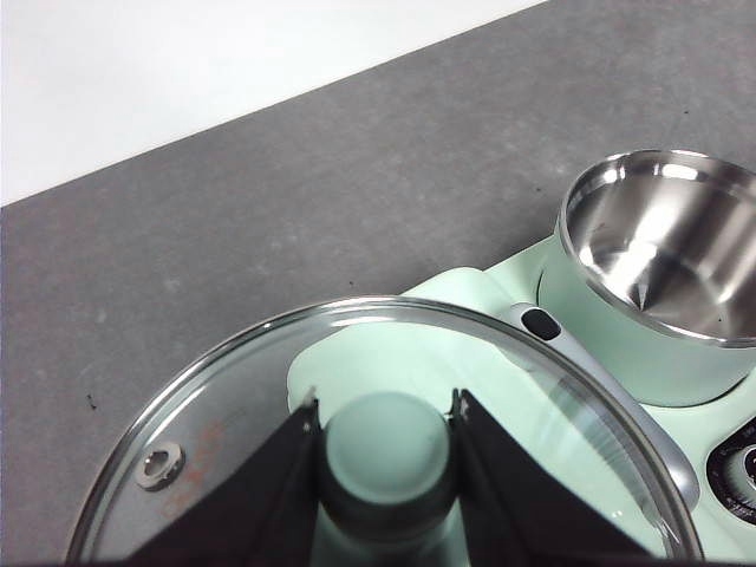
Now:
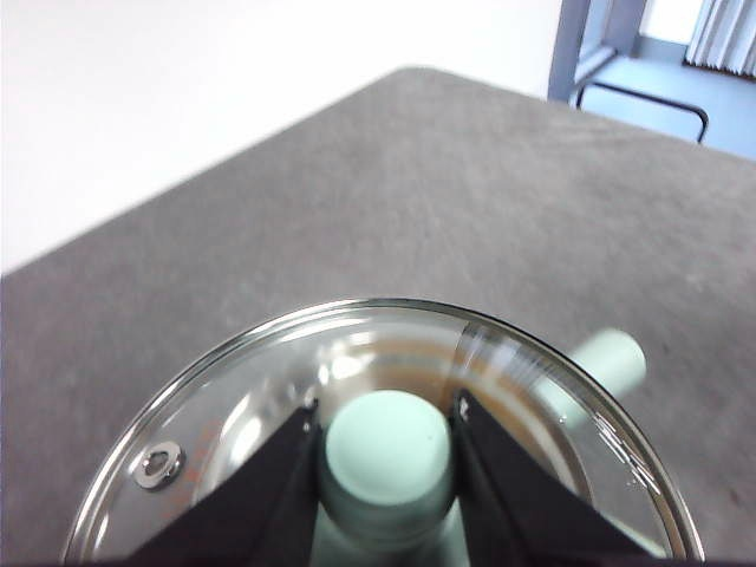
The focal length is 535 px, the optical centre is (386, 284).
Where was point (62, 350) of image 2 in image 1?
[389, 142]
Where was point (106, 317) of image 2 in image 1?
[418, 126]
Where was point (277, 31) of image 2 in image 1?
out of view
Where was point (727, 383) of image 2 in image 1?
out of view
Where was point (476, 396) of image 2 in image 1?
moved
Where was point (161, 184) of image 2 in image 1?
[456, 30]
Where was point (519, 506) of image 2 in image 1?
on the gripper
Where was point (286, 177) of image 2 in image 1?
[561, 40]
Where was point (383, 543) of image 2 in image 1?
moved
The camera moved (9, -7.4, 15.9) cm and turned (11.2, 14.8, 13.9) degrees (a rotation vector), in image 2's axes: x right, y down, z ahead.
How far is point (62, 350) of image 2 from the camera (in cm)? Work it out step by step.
Same point in image 1: (389, 142)
Lens distortion: small
Without the rotation = (389, 142) rotated by (-11.2, -14.8, -13.9) degrees = (229, 266)
Parallax in x = 229 - 62 = 167 px
Pixels from centre = 229 - 386 = -157 px
Depth = (focal length * move right - pixels from centre * move ahead) / parallax = (535 * 9 - (-157) * 15.9) / 167 = (4815 - (-2496.3)) / 167 = 7311.3 / 167 = 43.8 cm
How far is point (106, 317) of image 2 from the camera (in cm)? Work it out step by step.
Same point in image 1: (418, 126)
Lens distortion: small
Without the rotation = (418, 126) rotated by (-11.2, -14.8, -13.9) degrees = (254, 246)
Parallax in x = 254 - 106 = 148 px
Pixels from centre = 254 - 386 = -132 px
Depth = (focal length * move right - pixels from centre * move ahead) / parallax = (535 * 9 - (-132) * 15.9) / 148 = (4815 - (-2098.8)) / 148 = 6913.8 / 148 = 46.7 cm
